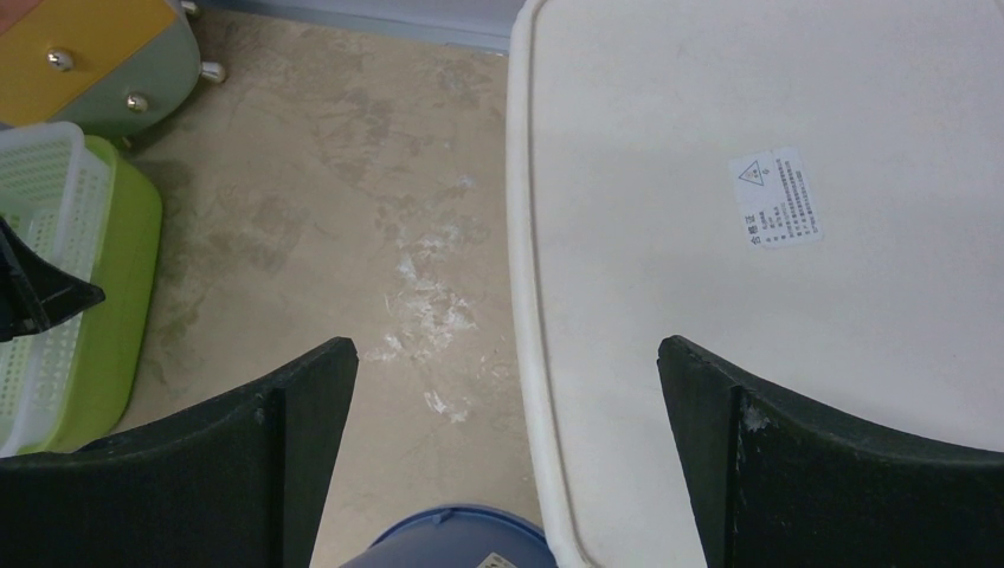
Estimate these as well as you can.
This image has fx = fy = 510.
Can you estimate how far the blue bucket at [458, 535] is from the sticker at [779, 212], in cm?
Close to 31.0 cm.

How much jaw opening does the sticker at [779, 212] require, in cm?
3.1 cm wide.

distance from camera to the blue bucket at [458, 535], in cm?
It's about 38.0 cm away.

Range to the sticker at [779, 212], in cm?
The sticker at [779, 212] sits about 23.2 cm away.

